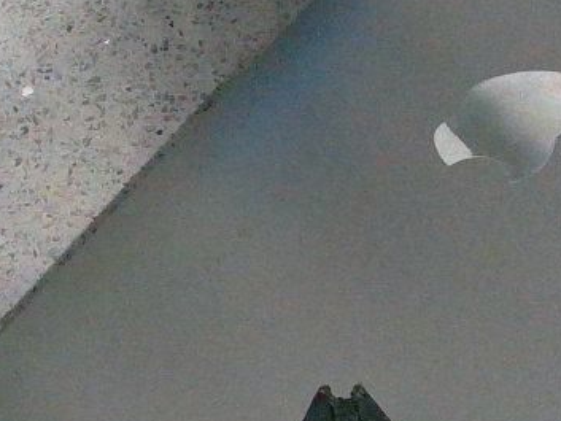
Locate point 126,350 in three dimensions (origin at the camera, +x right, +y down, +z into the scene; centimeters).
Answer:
(-4.8, 4.4, 19.5)

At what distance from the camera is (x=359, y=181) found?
0.20m

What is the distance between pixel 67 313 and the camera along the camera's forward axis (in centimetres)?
19.9

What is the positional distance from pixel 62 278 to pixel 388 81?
0.12m

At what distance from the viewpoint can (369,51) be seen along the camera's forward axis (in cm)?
21.8

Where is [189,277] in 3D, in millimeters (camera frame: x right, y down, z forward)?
(-29, 21, 200)

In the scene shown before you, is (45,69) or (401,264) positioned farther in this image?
(45,69)

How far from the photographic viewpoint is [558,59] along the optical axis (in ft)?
0.68

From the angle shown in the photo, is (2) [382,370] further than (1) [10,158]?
No

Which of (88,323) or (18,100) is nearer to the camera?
(88,323)

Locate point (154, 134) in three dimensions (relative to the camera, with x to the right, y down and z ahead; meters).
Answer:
(-0.043, -0.026, 0.220)

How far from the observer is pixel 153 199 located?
20.9 cm

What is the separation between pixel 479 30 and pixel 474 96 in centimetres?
2.4

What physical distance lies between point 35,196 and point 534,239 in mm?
161

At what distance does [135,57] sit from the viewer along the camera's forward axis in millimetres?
228

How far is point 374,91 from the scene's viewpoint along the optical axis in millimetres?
214

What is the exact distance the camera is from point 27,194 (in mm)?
216

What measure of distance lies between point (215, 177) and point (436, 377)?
0.307 feet

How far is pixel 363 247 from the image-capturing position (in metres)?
0.20

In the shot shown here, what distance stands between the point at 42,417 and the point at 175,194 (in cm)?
8.2
